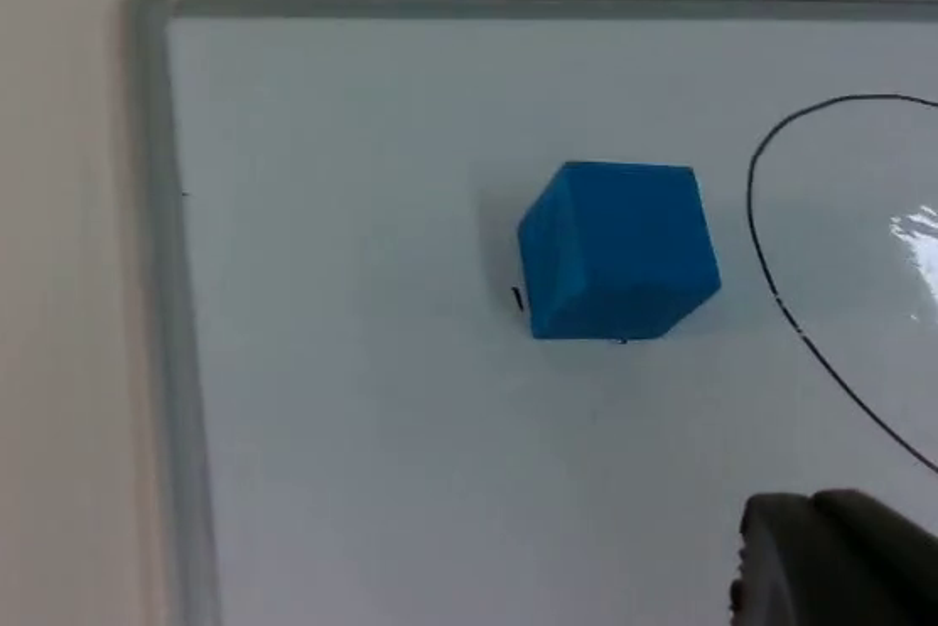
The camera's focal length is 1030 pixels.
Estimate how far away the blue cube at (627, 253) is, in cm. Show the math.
Actual span ≈ 7.2 cm
Edges: (520, 253), (714, 253)
Span in the image = 714 − 520 = 194 px
Depth = focal length × actual span / span in the image = 1030 × 7.2 / 194 = 38.2 cm
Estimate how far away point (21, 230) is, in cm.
35.9
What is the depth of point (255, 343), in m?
0.357
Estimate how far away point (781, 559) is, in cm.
10.2
